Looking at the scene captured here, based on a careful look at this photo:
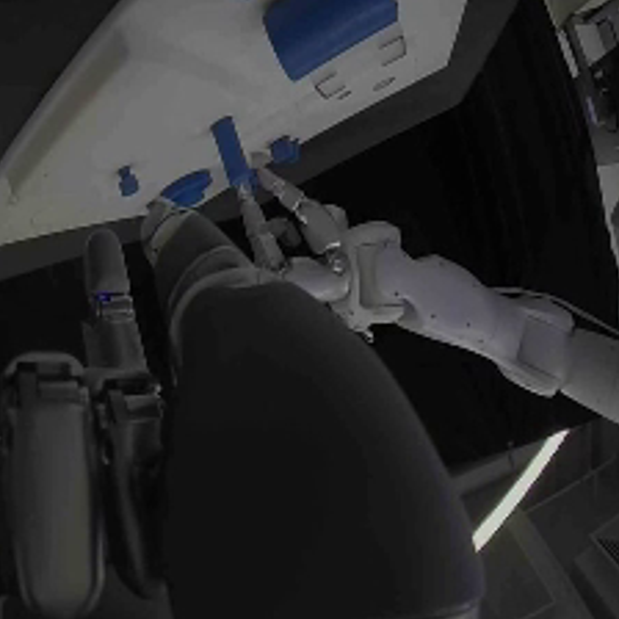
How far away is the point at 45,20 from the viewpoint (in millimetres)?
88

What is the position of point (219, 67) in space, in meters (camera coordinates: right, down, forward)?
(-0.040, -0.099, 0.172)

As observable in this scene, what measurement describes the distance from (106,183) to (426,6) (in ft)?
0.794

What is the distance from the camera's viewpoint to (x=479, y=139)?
1.333m

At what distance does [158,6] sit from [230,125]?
11.8 centimetres

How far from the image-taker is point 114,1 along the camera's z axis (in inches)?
4.00

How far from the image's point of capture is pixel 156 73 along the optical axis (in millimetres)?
143

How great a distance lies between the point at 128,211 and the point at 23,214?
13.8 centimetres

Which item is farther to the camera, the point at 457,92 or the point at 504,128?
the point at 504,128

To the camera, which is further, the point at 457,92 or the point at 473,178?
the point at 473,178

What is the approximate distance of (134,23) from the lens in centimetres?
10.8

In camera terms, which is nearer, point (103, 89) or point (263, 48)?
point (103, 89)

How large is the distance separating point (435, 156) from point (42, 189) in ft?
4.437

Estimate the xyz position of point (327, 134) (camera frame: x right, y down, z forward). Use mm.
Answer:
(31, -186, 490)

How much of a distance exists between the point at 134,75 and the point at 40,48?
4.2 centimetres

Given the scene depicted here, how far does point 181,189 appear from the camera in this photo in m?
0.342

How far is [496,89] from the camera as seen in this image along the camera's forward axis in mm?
1276

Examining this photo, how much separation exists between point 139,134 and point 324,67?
117 millimetres

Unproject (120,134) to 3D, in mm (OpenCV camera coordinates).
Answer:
(-94, -76, 169)

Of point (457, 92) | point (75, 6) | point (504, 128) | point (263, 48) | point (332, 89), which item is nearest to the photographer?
point (75, 6)

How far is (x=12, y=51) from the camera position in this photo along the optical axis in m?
0.088

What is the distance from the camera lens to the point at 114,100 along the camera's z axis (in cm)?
14.0

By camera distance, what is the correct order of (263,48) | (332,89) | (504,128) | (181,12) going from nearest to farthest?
1. (181,12)
2. (263,48)
3. (332,89)
4. (504,128)
